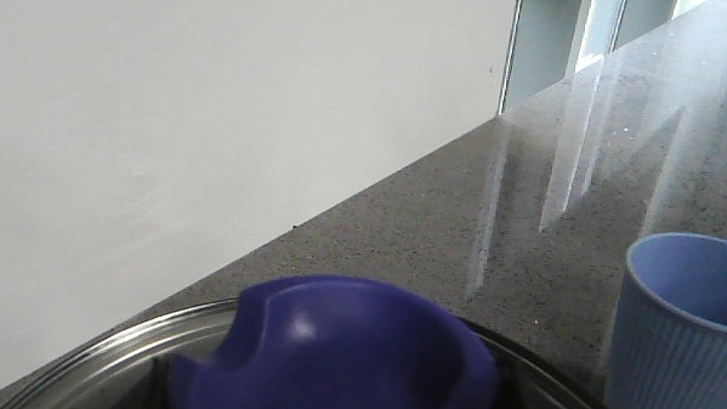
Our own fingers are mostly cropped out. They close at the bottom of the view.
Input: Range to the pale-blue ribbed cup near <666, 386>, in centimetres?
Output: 30.0 centimeters.
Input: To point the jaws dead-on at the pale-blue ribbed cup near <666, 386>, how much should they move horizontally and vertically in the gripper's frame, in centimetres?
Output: 16.5 centimeters to the right, 10.5 centimeters down.
